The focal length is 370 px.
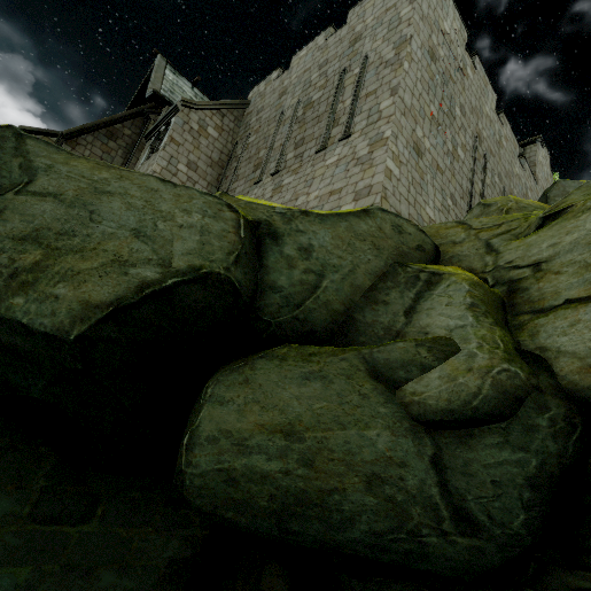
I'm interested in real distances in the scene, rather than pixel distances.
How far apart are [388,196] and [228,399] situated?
20.0 ft

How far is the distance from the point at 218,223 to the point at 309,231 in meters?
1.10

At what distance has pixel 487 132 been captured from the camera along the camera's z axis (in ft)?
47.9

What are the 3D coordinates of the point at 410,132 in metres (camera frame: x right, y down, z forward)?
(3.18, -4.48, 10.08)

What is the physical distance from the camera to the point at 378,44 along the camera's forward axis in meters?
11.8

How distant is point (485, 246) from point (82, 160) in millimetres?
4771

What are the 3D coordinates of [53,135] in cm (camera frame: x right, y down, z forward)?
(-1004, -661, 1613)

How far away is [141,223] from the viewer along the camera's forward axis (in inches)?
140

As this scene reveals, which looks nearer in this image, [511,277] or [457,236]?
[511,277]

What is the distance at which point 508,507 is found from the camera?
288 cm

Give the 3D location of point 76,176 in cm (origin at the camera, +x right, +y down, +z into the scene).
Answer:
(-208, -113, 367)

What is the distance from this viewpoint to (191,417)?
368cm

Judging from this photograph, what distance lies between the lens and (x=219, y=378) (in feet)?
12.0

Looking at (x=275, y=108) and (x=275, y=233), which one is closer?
(x=275, y=233)

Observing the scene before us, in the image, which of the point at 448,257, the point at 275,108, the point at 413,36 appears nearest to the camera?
the point at 448,257

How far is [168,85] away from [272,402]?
2336 cm

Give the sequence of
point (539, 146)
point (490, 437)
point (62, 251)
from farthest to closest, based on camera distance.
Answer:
point (539, 146) > point (62, 251) > point (490, 437)

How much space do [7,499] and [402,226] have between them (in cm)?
578

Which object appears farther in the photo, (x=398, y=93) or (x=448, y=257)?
(x=398, y=93)

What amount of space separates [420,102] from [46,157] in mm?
10151

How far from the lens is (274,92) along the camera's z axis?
1662cm

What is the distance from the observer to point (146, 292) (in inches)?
129

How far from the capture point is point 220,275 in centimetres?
352
